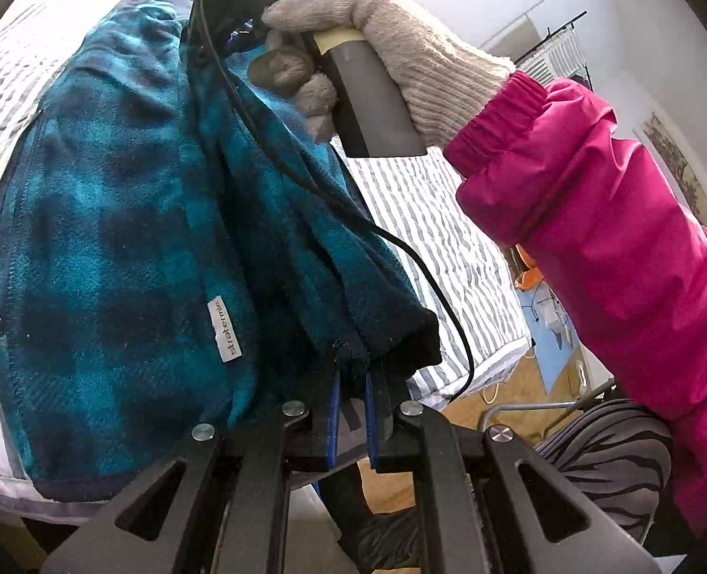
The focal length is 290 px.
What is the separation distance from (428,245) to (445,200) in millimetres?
131

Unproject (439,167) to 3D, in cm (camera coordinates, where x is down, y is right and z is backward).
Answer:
(-22.4, 16.2, -49.6)

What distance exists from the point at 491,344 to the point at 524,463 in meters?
0.35

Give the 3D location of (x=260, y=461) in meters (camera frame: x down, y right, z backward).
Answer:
(0.041, -0.022, -0.057)

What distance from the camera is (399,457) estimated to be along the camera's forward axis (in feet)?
0.21

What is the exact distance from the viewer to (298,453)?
0.07m

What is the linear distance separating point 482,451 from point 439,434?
0.01 meters

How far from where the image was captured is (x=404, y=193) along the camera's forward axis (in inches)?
15.09

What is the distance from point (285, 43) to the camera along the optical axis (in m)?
0.10

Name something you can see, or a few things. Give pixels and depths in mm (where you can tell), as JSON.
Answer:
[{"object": "striped bed quilt", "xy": [424, 216], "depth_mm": 384}, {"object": "black cable", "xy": [301, 178]}, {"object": "wood floor", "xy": [514, 386], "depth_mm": 1120}]

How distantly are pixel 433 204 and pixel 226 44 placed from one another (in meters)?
0.36

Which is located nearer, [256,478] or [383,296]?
[256,478]

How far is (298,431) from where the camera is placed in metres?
0.07

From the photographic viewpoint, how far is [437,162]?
499mm

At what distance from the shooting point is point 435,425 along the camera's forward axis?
7.1 centimetres

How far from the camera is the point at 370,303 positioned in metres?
0.11
